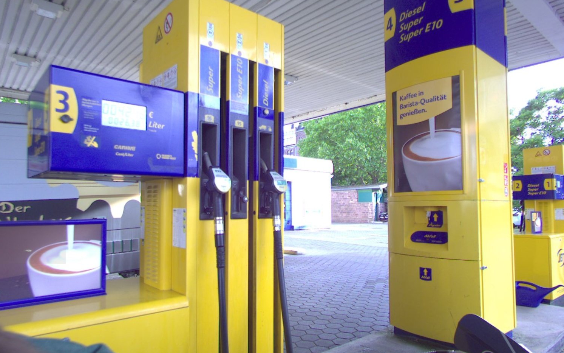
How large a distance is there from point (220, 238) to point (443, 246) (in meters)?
9.49

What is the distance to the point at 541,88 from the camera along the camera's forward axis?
2426 centimetres

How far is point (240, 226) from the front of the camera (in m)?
10.4

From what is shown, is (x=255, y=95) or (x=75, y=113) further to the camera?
(x=255, y=95)

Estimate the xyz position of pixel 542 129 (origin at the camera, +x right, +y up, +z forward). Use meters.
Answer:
(15.53, 2.69, 23.60)

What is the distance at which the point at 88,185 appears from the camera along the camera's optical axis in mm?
4810

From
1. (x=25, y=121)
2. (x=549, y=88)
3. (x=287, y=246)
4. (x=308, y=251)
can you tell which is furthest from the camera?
(x=549, y=88)

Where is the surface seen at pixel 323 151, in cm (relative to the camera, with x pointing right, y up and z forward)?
(415, 241, 3795)

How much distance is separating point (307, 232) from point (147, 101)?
20.4 metres

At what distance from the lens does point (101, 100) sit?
4.65 feet

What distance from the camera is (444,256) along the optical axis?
11.4 metres

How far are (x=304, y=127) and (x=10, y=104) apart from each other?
40527mm

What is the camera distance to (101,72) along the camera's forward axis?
4.55 feet

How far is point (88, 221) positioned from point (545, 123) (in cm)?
2697

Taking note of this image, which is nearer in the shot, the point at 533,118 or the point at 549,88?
the point at 549,88

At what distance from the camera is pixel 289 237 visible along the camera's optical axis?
718 inches

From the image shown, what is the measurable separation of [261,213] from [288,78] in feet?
30.7

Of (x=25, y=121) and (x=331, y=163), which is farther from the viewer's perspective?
(x=331, y=163)

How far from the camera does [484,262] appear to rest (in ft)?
34.6

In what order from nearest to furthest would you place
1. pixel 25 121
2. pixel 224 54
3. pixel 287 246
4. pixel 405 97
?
1. pixel 224 54
2. pixel 405 97
3. pixel 25 121
4. pixel 287 246

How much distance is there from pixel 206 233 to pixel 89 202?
48.2 ft

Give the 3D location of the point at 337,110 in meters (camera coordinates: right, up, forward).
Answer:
(1.89, 2.16, 13.11)

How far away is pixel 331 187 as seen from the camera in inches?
1023
